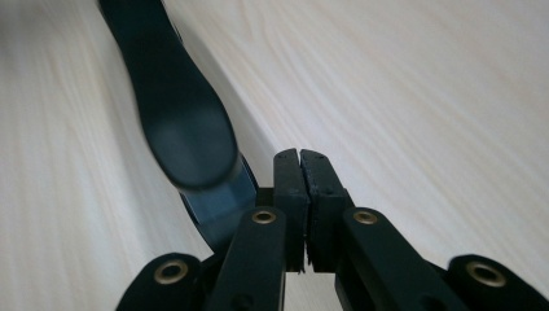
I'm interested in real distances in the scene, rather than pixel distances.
The estimated distance from pixel x=280, y=49 to pixel x=400, y=191 is 6 inches.
Between pixel x=200, y=61 and pixel x=414, y=170, the one that lies farther from the camera is pixel x=200, y=61.
The nearer to the camera, of pixel x=280, y=49 and pixel x=400, y=191, is pixel x=400, y=191.
